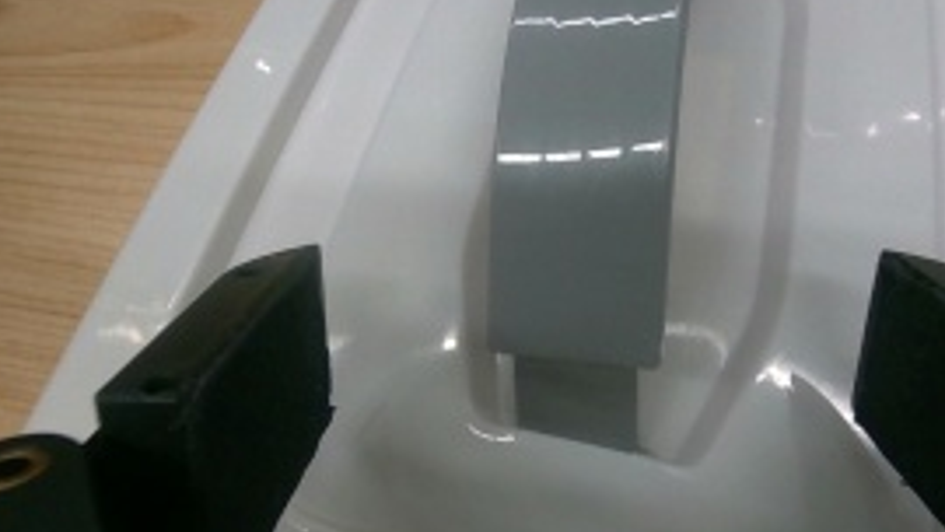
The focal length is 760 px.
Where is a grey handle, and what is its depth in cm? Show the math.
Pixel: (600, 176)
Opposite edges: (500, 129), (673, 156)
Apparent size = √((673 - 500)² + (156 - 129)²) = 175 px
Actual size ≈ 2.4 cm
Depth = focal length · actual size / apparent size = 760 · 2.4 / 175 = 10.4 cm
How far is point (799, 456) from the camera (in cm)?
11.7
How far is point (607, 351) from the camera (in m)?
0.103
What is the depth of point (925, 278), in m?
0.084
